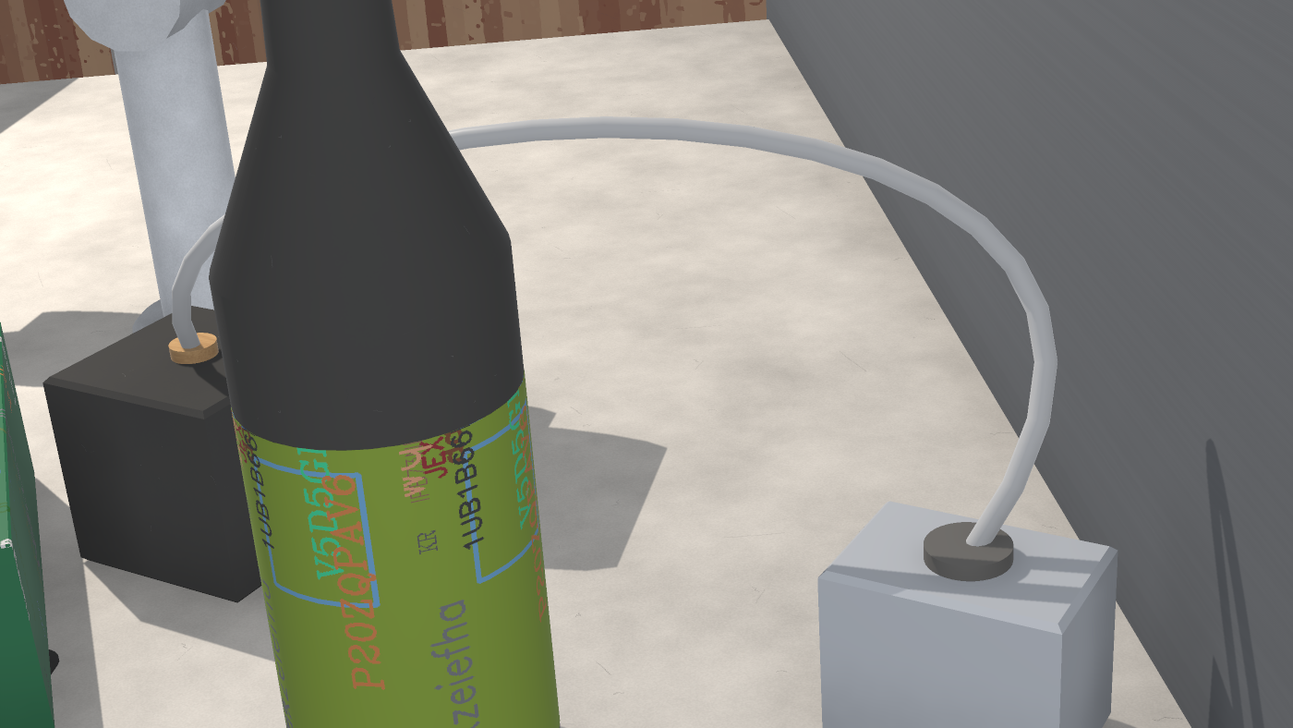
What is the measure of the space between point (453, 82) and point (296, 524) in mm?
887

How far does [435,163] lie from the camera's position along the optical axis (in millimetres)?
447

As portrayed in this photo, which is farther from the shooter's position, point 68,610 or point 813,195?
point 813,195

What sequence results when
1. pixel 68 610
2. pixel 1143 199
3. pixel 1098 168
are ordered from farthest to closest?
pixel 68 610, pixel 1098 168, pixel 1143 199

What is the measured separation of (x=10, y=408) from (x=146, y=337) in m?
0.058

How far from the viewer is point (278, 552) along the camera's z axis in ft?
1.555

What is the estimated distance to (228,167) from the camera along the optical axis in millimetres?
822

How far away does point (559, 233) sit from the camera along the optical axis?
1.019 meters

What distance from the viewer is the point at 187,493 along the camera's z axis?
668mm

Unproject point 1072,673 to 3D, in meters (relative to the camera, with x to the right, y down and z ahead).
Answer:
(0.122, 0.089, 0.534)

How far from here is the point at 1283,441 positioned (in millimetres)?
480

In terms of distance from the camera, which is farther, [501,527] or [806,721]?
[806,721]

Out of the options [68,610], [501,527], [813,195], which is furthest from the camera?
[813,195]

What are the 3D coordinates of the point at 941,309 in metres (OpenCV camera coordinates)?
(0.141, -0.026, 0.888)

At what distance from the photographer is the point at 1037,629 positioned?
1.712 ft

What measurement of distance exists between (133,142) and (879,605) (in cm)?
42.8

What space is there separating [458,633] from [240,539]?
8.69 inches

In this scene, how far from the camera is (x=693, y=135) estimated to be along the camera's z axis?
0.571 metres

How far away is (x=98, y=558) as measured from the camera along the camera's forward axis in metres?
0.711

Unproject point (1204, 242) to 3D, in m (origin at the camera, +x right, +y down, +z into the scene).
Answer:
(0.157, -0.034, 0.524)

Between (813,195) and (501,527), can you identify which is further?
(813,195)

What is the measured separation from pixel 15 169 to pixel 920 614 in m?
0.838

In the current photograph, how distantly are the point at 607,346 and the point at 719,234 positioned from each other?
0.504 ft
